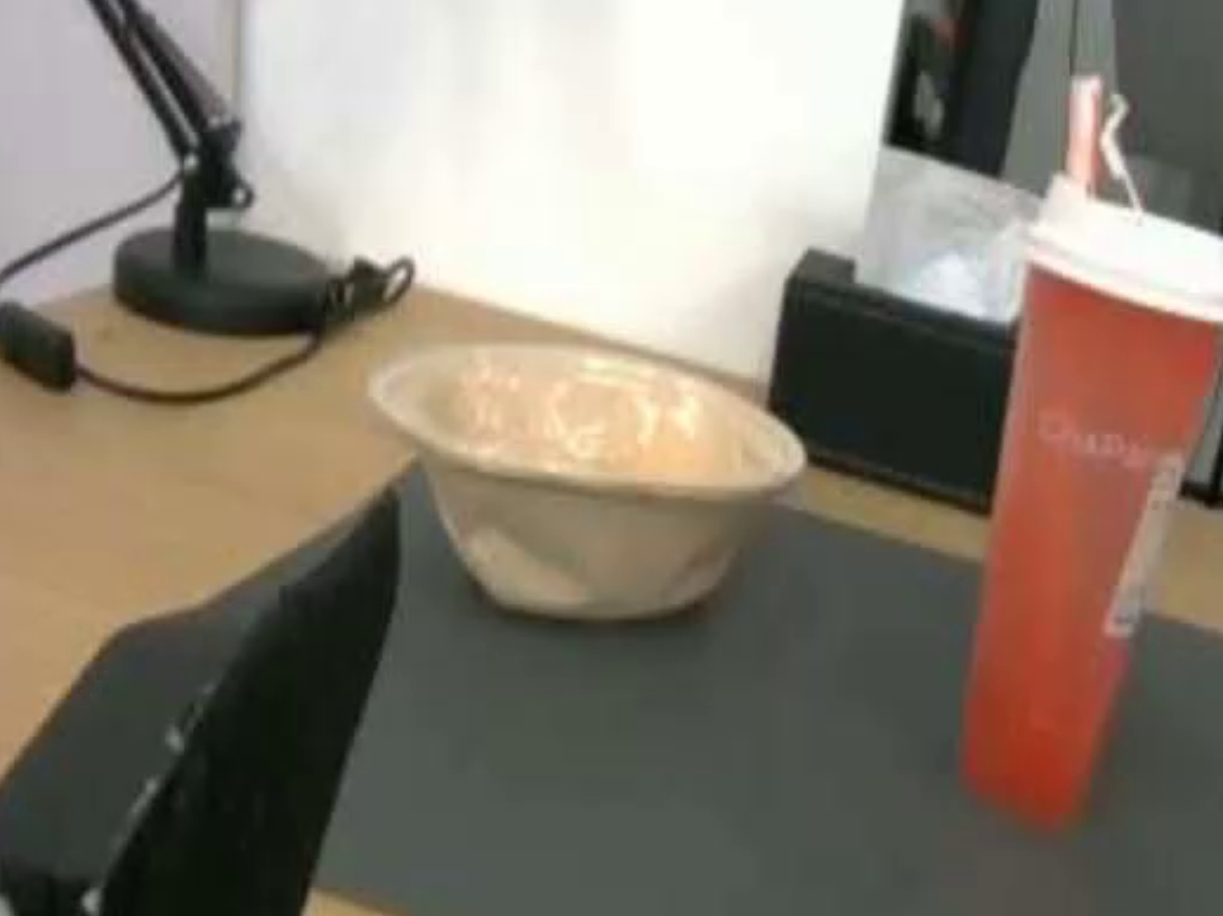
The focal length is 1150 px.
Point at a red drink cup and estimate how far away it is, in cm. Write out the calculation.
Location: (1087, 518)
Edges: (1003, 431), (1180, 482)
Size in the image = sqrt((1180 - 1003)**2 + (482 - 431)**2) = 184 px
True size ~ 6.8 cm
Distance from the camera = focal length * true size / size in the image = 1150 * 6.8 / 184 = 42.5 cm
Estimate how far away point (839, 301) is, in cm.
77.3
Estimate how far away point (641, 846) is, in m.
0.42
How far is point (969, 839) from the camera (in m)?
0.46
